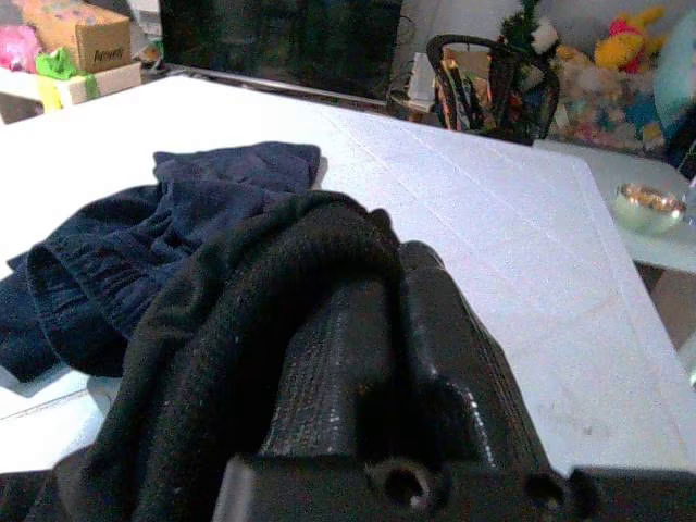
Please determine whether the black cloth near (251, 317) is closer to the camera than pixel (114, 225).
yes
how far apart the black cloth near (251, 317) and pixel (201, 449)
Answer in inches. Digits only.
0.8
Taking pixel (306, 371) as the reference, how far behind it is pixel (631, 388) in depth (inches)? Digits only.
10.0
